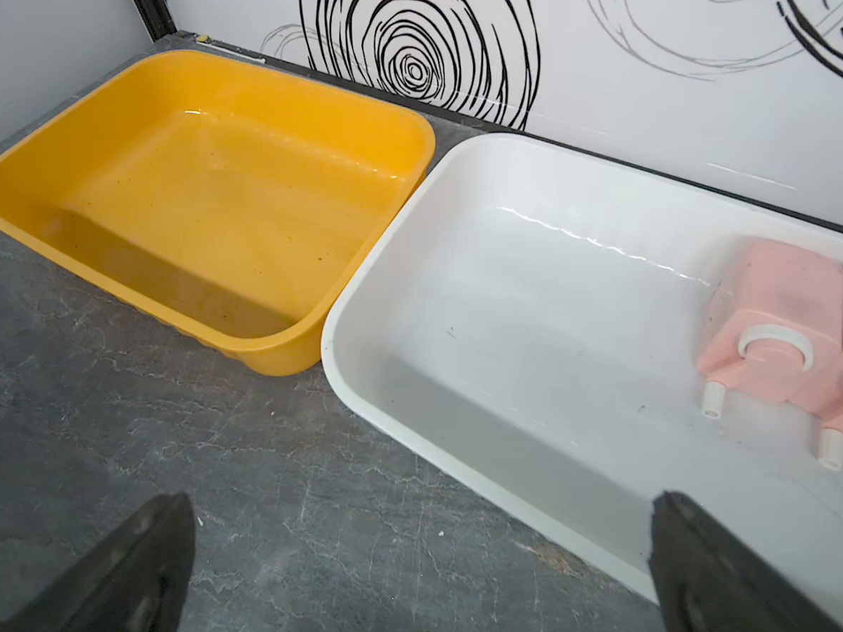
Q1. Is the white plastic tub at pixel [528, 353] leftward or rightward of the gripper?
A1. Right.

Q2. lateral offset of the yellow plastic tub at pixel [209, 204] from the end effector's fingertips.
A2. Left 20.8 cm.

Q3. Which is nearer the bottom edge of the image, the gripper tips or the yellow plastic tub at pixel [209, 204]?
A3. The gripper tips.

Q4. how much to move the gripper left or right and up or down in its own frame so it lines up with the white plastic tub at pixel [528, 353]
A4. Right 7.7 cm; down 13.4 cm.

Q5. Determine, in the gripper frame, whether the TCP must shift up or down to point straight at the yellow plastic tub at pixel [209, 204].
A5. Down.

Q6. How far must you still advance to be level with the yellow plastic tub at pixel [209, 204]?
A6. 36.8 cm.

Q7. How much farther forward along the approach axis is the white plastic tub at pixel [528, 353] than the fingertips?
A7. 21.8 cm.

